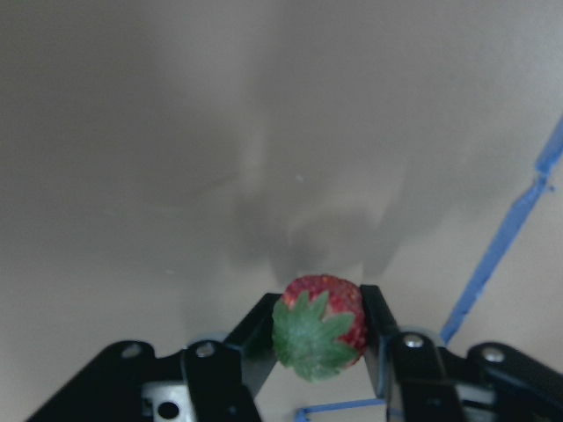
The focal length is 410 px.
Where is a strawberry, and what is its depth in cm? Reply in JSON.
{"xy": [319, 333], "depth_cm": 12.0}
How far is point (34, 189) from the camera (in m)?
0.12
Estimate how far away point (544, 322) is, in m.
0.22
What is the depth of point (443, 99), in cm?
11.7
